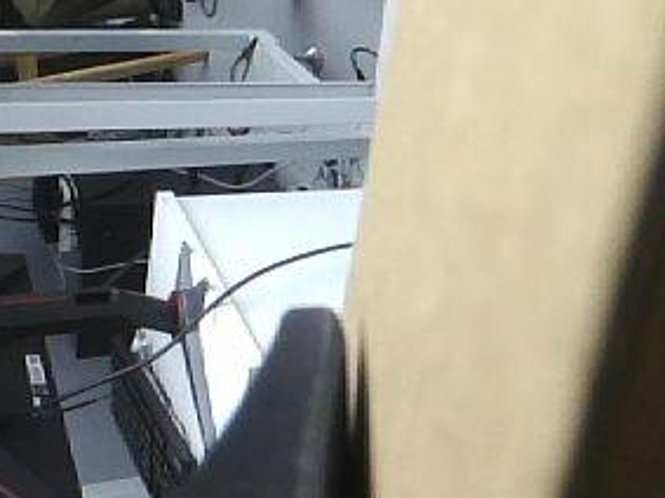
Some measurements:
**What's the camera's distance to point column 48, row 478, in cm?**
144.0 centimetres

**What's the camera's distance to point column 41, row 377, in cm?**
157.5 centimetres

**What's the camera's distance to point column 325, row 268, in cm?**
161.2 centimetres

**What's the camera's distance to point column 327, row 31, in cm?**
263.3 centimetres

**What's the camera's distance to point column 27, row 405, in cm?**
152.6 centimetres

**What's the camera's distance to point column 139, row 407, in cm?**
186.9 centimetres

